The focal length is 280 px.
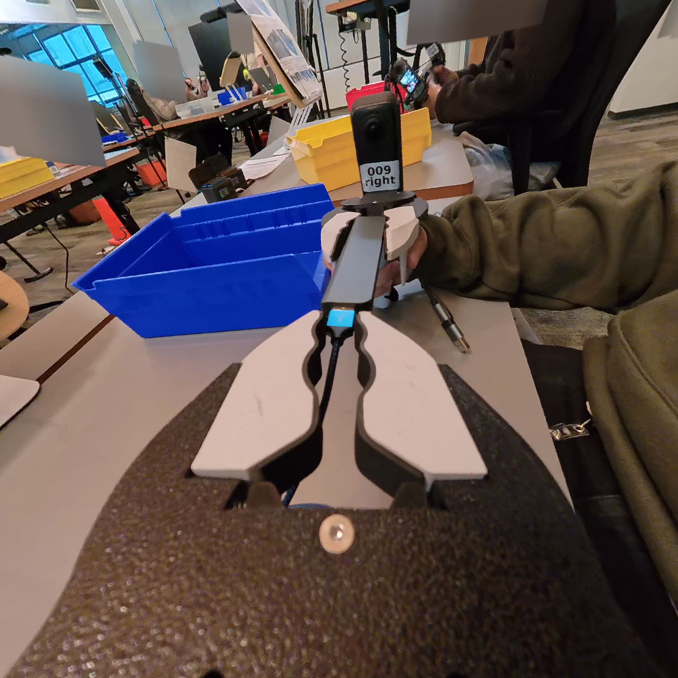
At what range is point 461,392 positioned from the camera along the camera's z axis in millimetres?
83

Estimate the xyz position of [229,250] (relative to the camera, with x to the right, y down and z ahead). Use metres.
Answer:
(-0.194, -0.156, 0.503)

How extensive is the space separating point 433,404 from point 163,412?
1.036ft

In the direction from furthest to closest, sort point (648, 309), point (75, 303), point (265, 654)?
point (75, 303), point (648, 309), point (265, 654)

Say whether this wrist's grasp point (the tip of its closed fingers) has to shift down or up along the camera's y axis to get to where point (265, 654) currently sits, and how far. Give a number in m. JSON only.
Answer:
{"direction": "down", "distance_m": 0.052}

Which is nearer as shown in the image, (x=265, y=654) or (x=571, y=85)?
(x=265, y=654)

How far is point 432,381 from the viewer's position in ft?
0.284

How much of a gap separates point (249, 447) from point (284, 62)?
47.69 inches

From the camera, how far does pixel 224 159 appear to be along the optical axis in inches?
31.35

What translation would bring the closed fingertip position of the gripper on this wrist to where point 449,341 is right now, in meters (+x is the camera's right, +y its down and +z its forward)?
(0.115, 0.013, 0.153)

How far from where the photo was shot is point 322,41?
452.9 cm

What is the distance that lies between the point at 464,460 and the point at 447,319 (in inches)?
9.83

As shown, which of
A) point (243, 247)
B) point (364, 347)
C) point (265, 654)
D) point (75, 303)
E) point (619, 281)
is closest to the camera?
point (265, 654)

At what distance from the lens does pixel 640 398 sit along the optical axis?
0.189m

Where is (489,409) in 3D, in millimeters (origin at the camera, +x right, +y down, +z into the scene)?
(41, 19, 78)

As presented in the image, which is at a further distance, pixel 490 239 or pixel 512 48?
pixel 512 48

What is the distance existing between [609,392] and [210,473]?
293 millimetres

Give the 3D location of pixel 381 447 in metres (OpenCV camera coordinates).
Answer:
(0.010, 0.026, 0.068)

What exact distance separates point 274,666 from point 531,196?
384mm

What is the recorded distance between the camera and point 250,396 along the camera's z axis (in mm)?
81

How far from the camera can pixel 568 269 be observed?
0.971 feet

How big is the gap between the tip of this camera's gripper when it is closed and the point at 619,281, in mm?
320

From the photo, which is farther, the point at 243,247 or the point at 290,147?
the point at 290,147

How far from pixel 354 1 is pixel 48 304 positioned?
295.1 centimetres

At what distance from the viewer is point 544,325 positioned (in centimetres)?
120.5

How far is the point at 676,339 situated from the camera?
19.3 cm

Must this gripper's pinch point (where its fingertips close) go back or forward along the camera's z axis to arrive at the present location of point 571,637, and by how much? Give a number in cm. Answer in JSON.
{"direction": "back", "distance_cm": 10.4}
